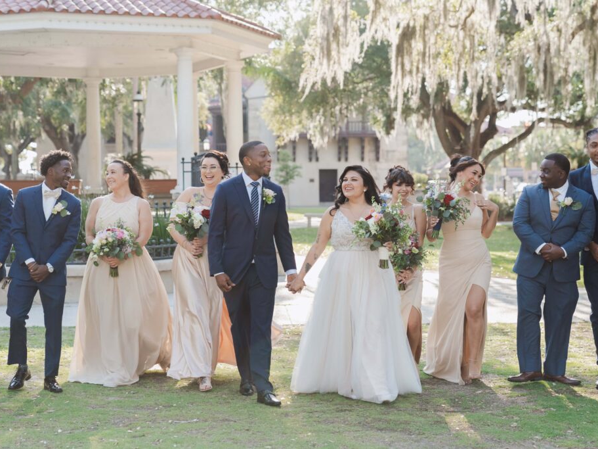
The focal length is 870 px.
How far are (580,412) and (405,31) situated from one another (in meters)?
16.3

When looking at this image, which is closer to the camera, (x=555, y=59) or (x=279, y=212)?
(x=279, y=212)

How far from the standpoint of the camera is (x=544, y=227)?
25.4ft

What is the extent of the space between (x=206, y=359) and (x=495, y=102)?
79.8 feet

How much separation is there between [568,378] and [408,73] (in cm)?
1524

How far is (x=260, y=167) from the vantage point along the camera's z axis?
23.1 ft

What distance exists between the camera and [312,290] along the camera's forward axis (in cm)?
1399

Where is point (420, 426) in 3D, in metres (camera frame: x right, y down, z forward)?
(0.88, 1.46, 6.30)

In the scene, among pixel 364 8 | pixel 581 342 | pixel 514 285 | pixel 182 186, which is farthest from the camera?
pixel 364 8

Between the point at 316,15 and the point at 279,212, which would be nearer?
the point at 279,212

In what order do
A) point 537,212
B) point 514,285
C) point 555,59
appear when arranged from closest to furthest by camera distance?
1. point 537,212
2. point 514,285
3. point 555,59

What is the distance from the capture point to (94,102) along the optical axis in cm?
2365

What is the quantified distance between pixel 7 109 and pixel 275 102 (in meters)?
11.0

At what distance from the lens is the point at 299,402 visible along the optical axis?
7.06m

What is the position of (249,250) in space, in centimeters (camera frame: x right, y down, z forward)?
(-41, 21, 705)

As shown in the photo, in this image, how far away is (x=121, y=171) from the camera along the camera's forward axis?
804 centimetres

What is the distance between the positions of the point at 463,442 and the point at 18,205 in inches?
166

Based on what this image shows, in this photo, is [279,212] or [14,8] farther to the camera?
[14,8]

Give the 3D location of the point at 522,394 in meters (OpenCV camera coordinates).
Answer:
(1.88, 1.43, 7.33)

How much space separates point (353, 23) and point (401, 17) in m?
1.21

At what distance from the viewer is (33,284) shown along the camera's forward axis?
24.5 ft

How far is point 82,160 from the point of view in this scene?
184ft

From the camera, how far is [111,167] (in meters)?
8.01
